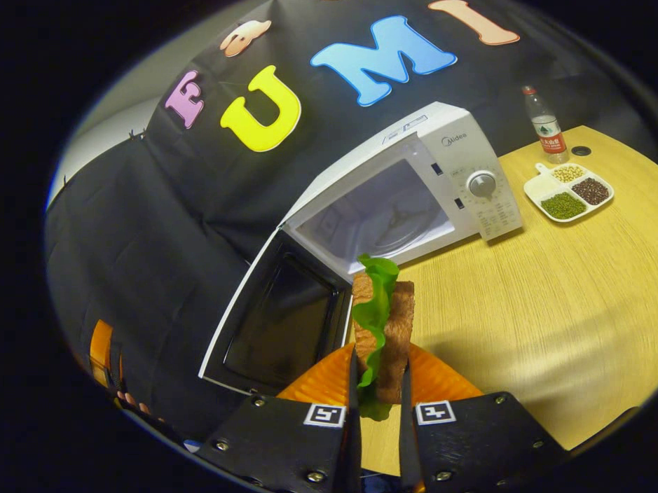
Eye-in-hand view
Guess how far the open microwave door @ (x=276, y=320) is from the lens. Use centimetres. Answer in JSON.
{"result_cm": 33.4}
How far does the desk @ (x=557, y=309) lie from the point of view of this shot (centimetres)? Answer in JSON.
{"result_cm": 16.3}
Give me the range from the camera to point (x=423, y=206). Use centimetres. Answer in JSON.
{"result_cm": 46.4}
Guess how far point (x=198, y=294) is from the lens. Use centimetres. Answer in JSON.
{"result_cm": 111.3}
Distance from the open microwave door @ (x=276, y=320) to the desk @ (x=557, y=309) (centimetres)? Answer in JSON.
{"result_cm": 40.8}
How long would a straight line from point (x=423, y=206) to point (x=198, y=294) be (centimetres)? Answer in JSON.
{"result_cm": 123.1}
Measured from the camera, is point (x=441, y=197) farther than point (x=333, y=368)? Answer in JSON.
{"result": true}
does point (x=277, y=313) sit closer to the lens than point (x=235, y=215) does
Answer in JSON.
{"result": true}
